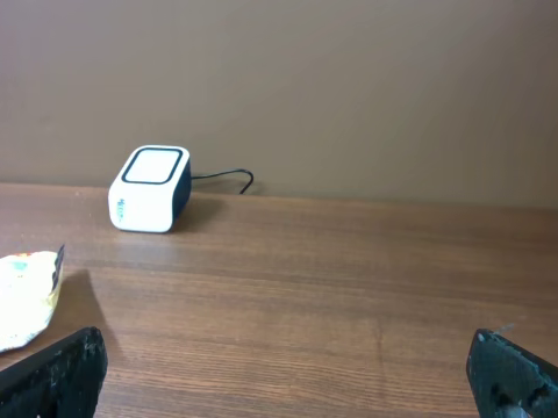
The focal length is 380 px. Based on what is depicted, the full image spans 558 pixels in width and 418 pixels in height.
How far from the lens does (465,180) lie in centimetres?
59.7

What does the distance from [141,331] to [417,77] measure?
48.4 cm

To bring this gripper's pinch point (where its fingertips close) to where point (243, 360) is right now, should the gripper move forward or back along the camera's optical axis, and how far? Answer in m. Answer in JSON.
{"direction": "forward", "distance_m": 0.230}

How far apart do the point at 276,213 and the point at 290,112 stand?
0.157 m

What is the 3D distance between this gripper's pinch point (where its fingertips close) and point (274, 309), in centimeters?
29.7

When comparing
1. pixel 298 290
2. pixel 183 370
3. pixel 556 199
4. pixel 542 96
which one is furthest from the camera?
pixel 556 199

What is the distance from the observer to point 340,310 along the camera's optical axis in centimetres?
38.3

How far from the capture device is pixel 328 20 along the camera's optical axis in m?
0.518

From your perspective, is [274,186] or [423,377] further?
[274,186]

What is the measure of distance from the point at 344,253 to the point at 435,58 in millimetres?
305

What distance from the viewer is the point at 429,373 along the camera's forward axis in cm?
31.4

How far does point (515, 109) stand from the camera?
541mm

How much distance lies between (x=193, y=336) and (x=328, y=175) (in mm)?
358

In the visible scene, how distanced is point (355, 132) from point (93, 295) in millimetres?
419

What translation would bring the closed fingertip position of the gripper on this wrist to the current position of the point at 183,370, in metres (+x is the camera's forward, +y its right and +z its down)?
(0.219, -0.081, 0.100)

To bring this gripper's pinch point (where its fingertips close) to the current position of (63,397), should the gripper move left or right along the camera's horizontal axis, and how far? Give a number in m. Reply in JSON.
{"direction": "left", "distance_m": 0.047}

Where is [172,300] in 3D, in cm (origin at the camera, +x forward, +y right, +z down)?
(39.6, -11.1, 9.5)

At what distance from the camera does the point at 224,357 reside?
32.7 cm

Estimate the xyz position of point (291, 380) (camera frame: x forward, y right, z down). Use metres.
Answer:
(0.307, 0.010, 0.140)

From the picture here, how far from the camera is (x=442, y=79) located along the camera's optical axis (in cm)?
53.5

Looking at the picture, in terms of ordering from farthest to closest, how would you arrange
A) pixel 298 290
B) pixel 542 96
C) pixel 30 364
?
1. pixel 542 96
2. pixel 298 290
3. pixel 30 364

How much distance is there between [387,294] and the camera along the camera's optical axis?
1.334ft

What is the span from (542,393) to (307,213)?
51.5 centimetres

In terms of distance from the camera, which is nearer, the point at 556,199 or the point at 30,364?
the point at 30,364

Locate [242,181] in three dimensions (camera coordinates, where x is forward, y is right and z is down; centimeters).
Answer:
(64.0, -6.1, -4.6)

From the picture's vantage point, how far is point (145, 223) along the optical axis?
0.512 meters

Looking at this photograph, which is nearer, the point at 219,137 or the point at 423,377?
the point at 423,377
